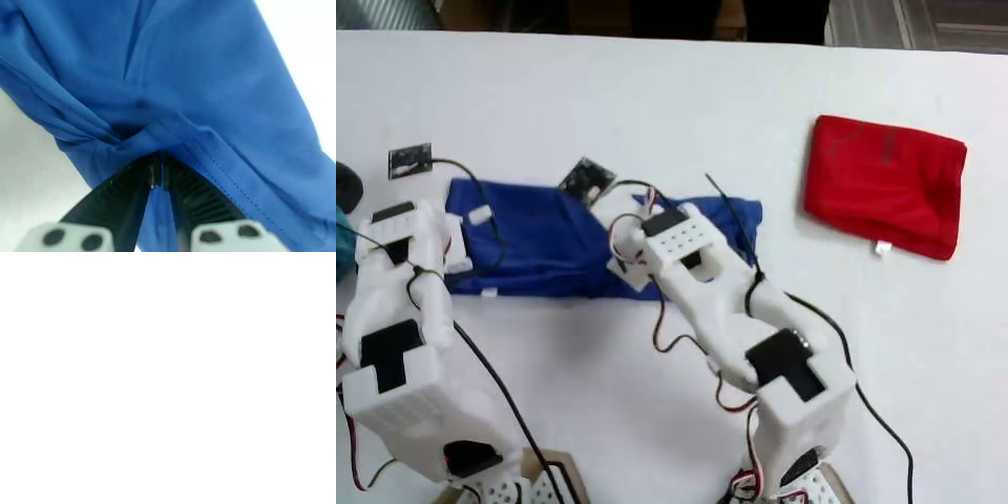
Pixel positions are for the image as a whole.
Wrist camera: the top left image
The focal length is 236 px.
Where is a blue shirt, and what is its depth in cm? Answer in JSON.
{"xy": [173, 79], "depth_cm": 12.6}
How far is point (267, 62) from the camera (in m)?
0.13
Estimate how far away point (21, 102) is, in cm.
12.1
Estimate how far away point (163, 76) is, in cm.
12.6
